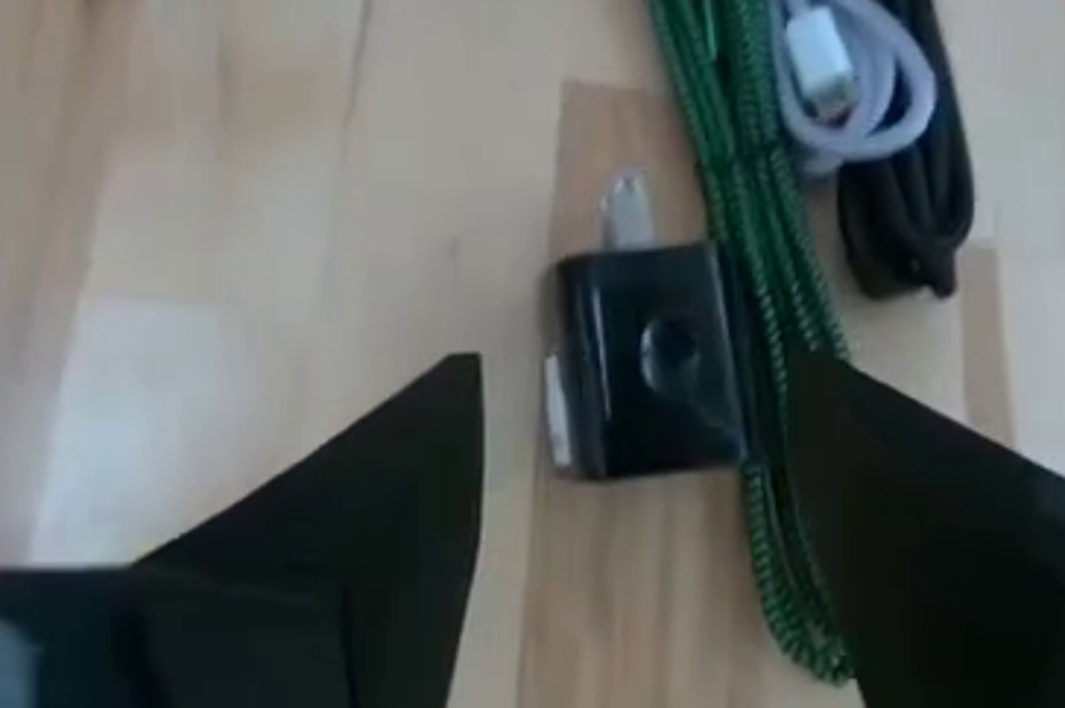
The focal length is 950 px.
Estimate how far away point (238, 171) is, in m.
0.186
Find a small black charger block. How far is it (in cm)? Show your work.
Position in the image: (648, 367)
Edge pixels: (640, 250), (654, 472)
Size in pixels = sqrt((654 - 640)**2 + (472 - 250)**2) = 222 px
Physical size ~ 3.7 cm
Distance = focal length * physical size / size in pixels = 950 * 3.7 / 222 = 15.8 cm
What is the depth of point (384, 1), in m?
0.201
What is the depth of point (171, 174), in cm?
18.4
